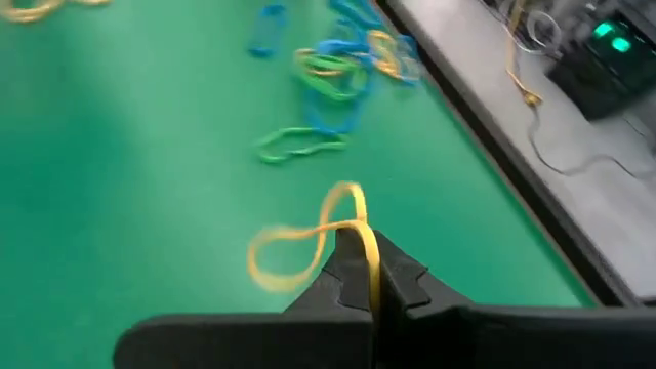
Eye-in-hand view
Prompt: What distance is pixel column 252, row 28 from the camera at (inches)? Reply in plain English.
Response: Pixel column 252, row 28 lies at roughly 13.1 in from the camera.

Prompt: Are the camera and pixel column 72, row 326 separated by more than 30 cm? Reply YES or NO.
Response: NO

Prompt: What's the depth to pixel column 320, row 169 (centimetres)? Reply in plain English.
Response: Pixel column 320, row 169 lies at roughly 27.7 cm from the camera.

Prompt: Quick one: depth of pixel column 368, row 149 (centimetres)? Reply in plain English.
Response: The camera is separated from pixel column 368, row 149 by 30.5 cm.

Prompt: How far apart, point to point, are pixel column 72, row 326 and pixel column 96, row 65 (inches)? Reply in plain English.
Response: The distance separating pixel column 72, row 326 and pixel column 96, row 65 is roughly 7.5 in.

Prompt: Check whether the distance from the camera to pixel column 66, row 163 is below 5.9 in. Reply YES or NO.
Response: NO

